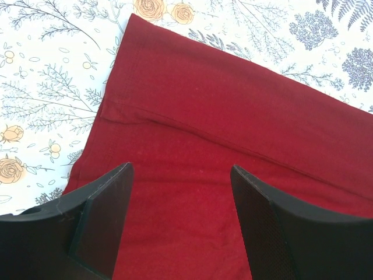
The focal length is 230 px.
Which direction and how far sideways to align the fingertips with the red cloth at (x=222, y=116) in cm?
right: 4.8
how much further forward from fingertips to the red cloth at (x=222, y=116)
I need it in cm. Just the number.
11.5
